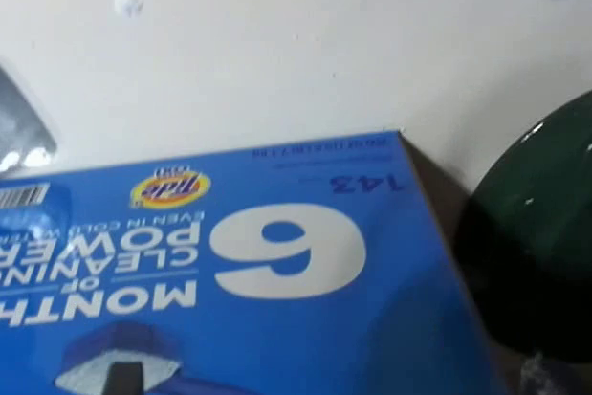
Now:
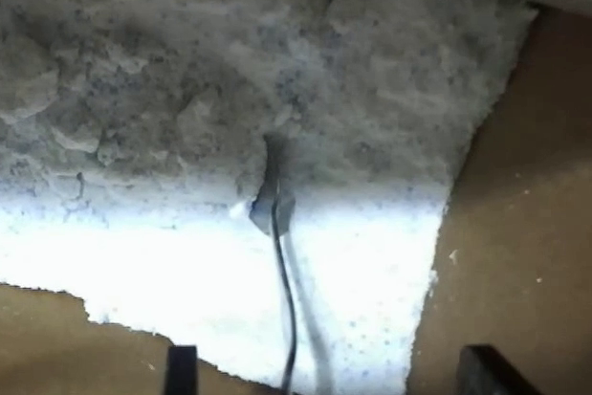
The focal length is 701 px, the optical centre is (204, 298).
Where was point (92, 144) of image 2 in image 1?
hidden
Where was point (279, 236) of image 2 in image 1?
hidden
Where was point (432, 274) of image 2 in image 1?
out of view
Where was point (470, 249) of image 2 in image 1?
out of view
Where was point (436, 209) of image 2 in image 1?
hidden
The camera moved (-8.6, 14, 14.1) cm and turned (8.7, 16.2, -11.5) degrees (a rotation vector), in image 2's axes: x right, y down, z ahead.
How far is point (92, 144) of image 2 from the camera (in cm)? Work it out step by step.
In image 1: hidden, so can't triangulate
Depth ≈ 27.9 cm
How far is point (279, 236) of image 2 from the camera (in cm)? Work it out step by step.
In image 1: hidden, so can't triangulate
Depth ≈ 28.1 cm
